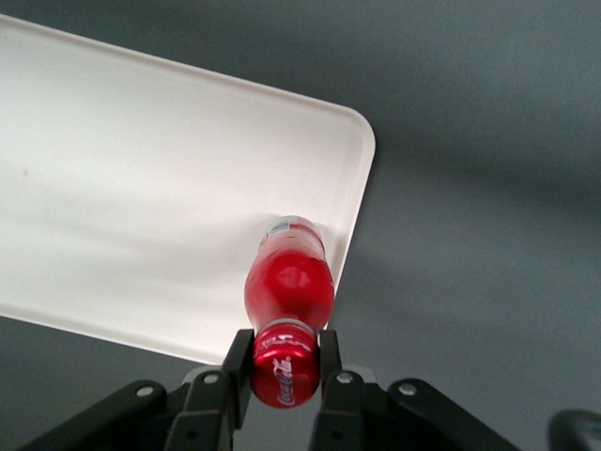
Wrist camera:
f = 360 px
Question: How far back from the lens is the spot at pixel (431, 327)?
Answer: about 363 mm

Question: How far from the camera would you say the large flat pinkish-cream tray located at (142, 216) is?
Answer: about 341 mm

Question: What's the distance from my viewpoint to the spot at pixel (379, 316)?
Answer: about 360 mm

Question: the camera and the spot at pixel (386, 368) more than 200 mm apart?
Answer: yep

Question: Distance of the spot at pixel (164, 189) from the lens?
Answer: about 339 mm

Question: distance from camera to the spot at pixel (217, 285)?
Answer: about 351 mm

Question: how far apart the spot at pixel (531, 35) and the large flat pinkish-cream tray located at (142, 216)
Answer: about 400 mm

Question: how far is the spot at pixel (431, 327) from the spot at pixel (164, 189) in real life
Answer: about 294 mm

